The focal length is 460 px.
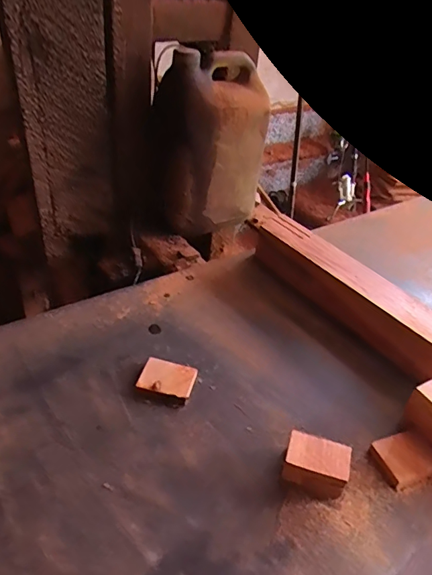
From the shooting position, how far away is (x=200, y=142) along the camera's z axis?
2.336ft

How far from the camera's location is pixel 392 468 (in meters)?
0.431

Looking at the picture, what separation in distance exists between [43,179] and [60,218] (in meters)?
0.073

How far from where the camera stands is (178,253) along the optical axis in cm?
74.8

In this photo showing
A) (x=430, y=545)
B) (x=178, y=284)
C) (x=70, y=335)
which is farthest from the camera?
(x=178, y=284)

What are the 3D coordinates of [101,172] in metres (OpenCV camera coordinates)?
(-0.188, -0.190, 0.762)

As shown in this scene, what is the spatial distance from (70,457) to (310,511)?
0.721 ft

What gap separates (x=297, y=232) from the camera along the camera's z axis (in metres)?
0.654

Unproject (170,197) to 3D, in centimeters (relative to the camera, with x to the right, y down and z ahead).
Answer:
(-7.7, -15.2, 78.0)

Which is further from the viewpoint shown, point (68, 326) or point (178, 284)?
point (178, 284)

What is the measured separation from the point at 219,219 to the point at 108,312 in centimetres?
32.1

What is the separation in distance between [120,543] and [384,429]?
27.5 cm

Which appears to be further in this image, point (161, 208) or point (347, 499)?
point (161, 208)

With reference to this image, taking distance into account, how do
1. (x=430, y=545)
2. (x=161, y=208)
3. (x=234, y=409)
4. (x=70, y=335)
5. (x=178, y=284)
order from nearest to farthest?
(x=430, y=545)
(x=234, y=409)
(x=70, y=335)
(x=178, y=284)
(x=161, y=208)

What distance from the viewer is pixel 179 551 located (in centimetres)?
36.4

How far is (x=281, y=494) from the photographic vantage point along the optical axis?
40.9 centimetres

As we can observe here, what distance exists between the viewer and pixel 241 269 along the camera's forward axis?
2.188ft

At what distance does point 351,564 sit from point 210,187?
1.843 ft

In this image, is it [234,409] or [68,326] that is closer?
[234,409]

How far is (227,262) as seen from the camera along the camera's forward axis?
0.682 meters

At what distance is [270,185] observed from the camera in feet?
5.997

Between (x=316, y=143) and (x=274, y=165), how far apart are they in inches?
9.74

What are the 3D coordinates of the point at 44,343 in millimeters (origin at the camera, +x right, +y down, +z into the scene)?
(-191, 62, 515)
